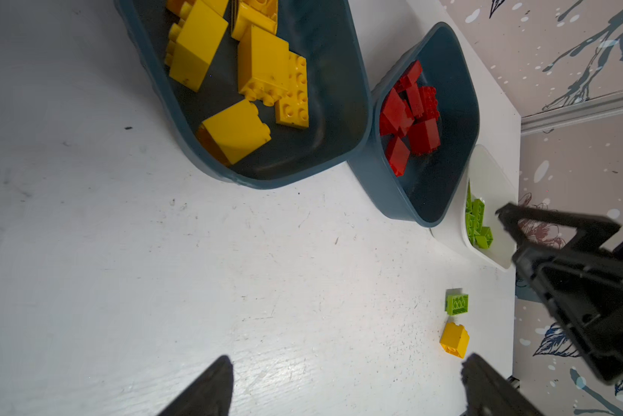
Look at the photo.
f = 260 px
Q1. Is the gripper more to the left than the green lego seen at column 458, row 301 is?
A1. yes

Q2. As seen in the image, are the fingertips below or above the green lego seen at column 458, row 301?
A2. below

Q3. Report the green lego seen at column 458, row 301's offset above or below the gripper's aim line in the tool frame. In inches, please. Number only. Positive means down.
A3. 9.6

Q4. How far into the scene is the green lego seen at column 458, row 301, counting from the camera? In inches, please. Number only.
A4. 18.4

